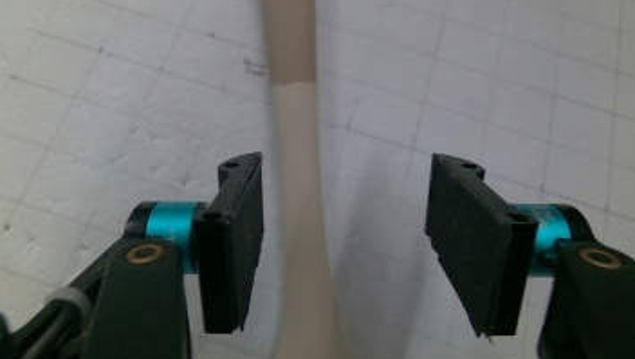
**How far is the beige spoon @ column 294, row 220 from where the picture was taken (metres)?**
about 0.128m

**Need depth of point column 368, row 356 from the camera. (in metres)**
about 0.120m

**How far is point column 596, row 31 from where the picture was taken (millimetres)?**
about 159mm

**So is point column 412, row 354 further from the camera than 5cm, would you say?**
yes

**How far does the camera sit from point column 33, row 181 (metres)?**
about 0.124m

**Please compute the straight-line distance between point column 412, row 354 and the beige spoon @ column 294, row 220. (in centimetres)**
about 5.4cm

